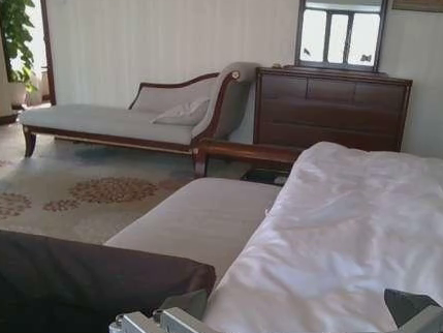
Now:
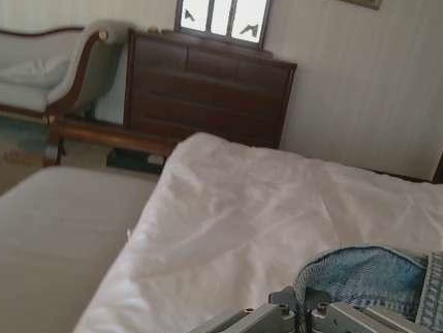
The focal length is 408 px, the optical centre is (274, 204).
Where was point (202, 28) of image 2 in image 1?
[320, 60]
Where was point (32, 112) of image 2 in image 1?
[181, 145]
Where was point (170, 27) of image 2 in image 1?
[291, 62]
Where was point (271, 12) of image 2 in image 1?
[384, 35]
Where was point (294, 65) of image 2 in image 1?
[410, 82]
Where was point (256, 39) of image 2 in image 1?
[371, 63]
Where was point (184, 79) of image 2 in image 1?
[305, 106]
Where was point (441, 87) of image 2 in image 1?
out of view
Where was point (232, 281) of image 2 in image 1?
[355, 236]
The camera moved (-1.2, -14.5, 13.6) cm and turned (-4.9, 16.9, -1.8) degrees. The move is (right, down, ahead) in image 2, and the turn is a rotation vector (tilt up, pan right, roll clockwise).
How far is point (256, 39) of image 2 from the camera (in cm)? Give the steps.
Match in image 1: (371, 63)
Lens distortion: small
Corrected for the turn = (371, 63) rotated by (4.9, -16.9, 1.8) degrees = (255, 28)
Disparity in y = 28 - 39 = -11 px
Pixels from centre = 28 - 204 = -176 px
Depth = (focal length × move down - pixels from centre × move ahead) / disparity = (408 × (-14.5) - (-176) × 13.6) / (-11) = (-5916 - (-2393.6)) / (-11) = -3522.4 / (-11) = 320.2 cm
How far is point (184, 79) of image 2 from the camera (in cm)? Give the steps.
Match in image 1: (305, 106)
Lens distortion: small
Corrected for the turn = (305, 106) rotated by (4.9, -16.9, 1.8) degrees = (186, 65)
Disparity in y = 65 - 79 = -14 px
Pixels from centre = 65 - 204 = -139 px
Depth = (focal length × move down - pixels from centre × move ahead) / disparity = (408 × (-14.5) - (-139) × 13.6) / (-14) = (-5916 - (-1890.4)) / (-14) = -4025.6 / (-14) = 287.5 cm
